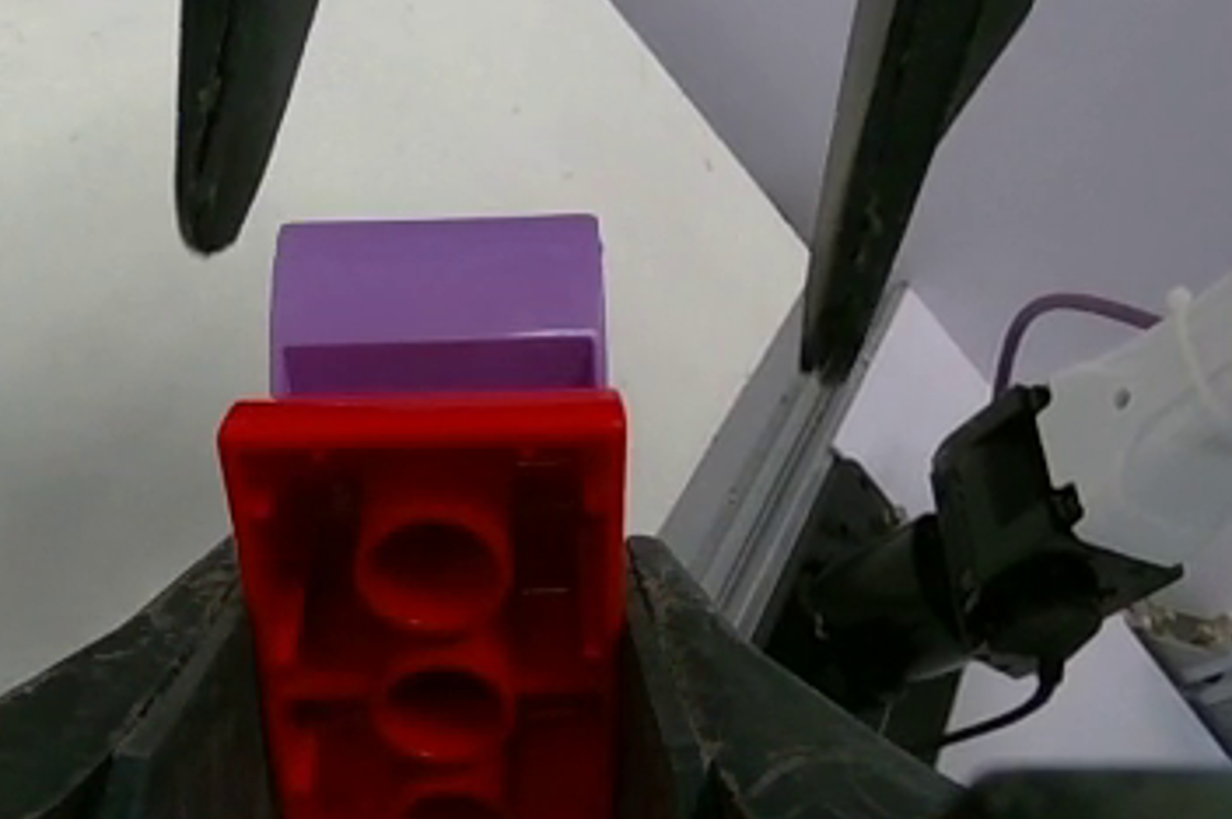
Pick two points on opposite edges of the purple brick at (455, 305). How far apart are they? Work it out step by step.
Real size ≈ 3.1 cm
Edges: (273, 310), (605, 301)
Apparent size = √((605 − 273)² + (310 − 301)²) = 332 px
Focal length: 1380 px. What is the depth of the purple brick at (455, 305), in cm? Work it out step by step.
Distance from the camera = focal length × real size / apparent size = 1380 × 3.1 / 332 = 12.9 cm
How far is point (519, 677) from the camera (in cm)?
12.1
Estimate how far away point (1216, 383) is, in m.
0.43
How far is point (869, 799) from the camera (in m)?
0.08
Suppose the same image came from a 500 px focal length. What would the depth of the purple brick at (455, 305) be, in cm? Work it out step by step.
Distance from the camera = focal length × real size / apparent size = 500 × 3.1 / 332 = 4.7 cm
